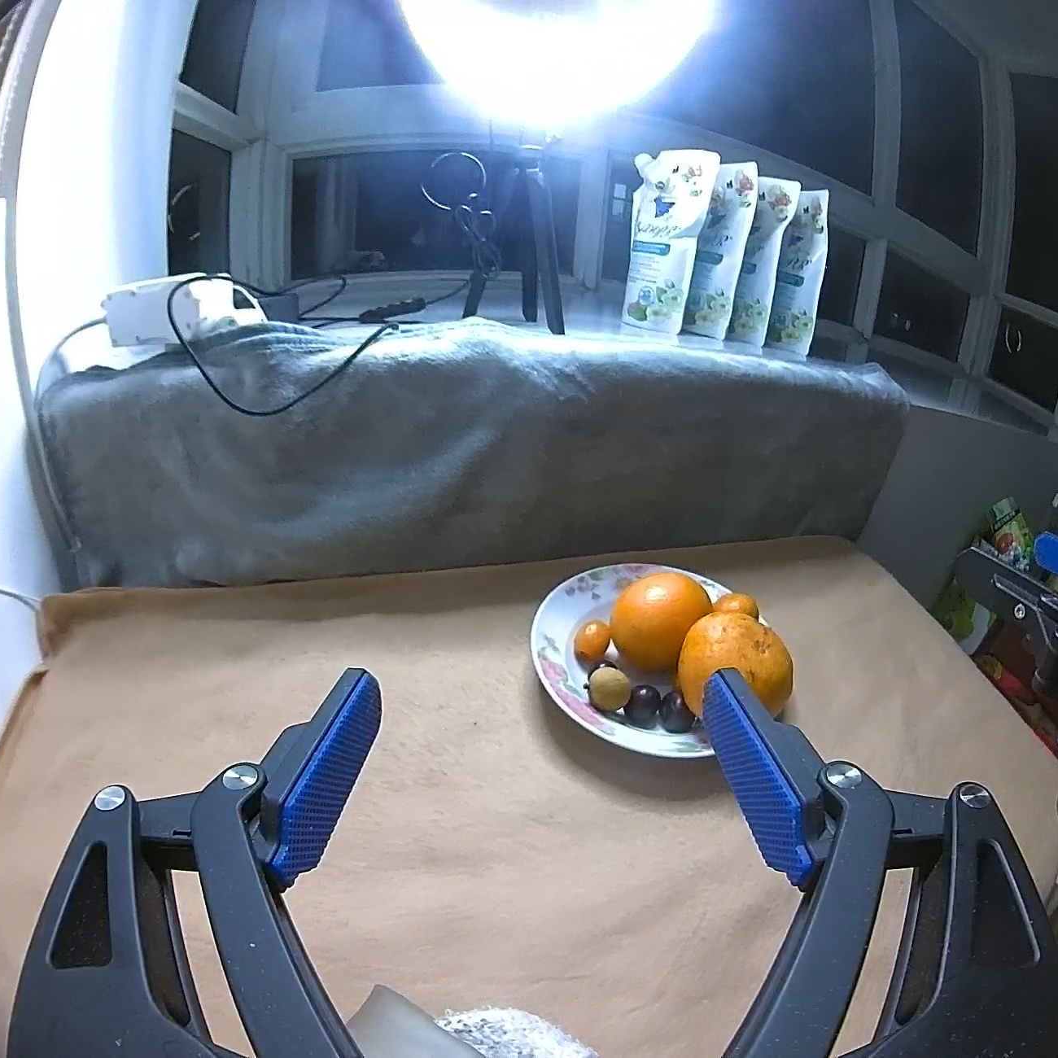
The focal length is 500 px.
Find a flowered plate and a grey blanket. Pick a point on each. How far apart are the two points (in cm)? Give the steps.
Flowered plate: at (552, 651), depth: about 32.2 cm
Grey blanket: at (469, 439), depth: about 33.6 cm
Difference in the image plane: about 15.2 cm
Depth difference = 33.6 - 32.2 = 1.4 cm
Total distance = sqrt(difference in the image plane^2 + depth difference^2) = sqrt(15.2^2 + 1.4^2) = 15.3 cm
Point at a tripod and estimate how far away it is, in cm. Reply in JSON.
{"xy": [527, 237], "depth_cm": 39.5}
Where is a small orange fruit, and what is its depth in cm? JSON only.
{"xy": [593, 640], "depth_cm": 33.2}
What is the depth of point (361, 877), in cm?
20.1
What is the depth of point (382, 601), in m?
0.37
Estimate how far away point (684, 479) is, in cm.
40.7
